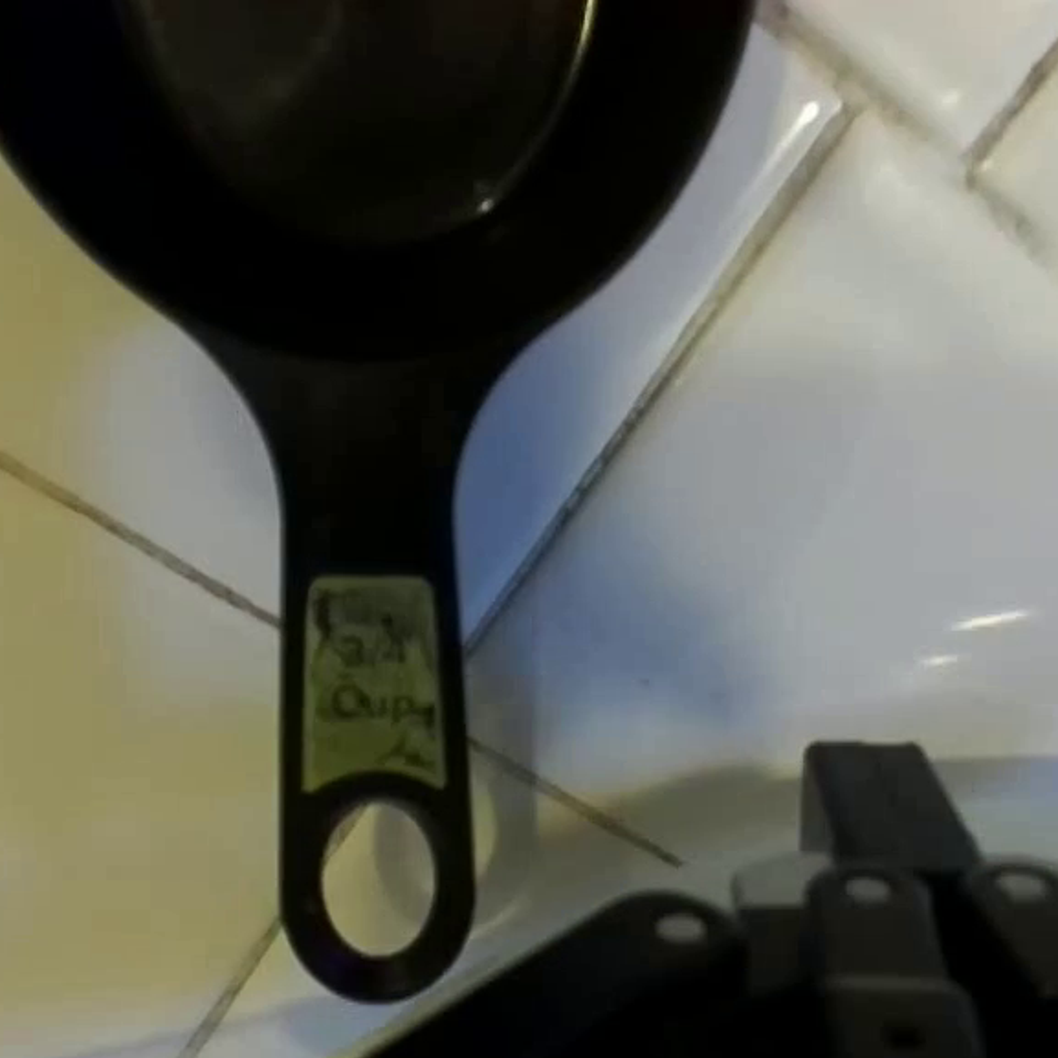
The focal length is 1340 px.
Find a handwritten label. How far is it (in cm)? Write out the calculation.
Location: (371, 684)
Endpoints: (374, 576), (374, 771)
Span in the image = 771 - 576 = 195 px
Physical span ≈ 2.3 cm
Depth = focal length * physical span / span in the image = 1340 * 2.3 / 195 = 15.8 cm
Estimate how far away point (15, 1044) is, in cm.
20.2
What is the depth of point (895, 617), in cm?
20.2
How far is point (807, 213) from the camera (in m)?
0.180
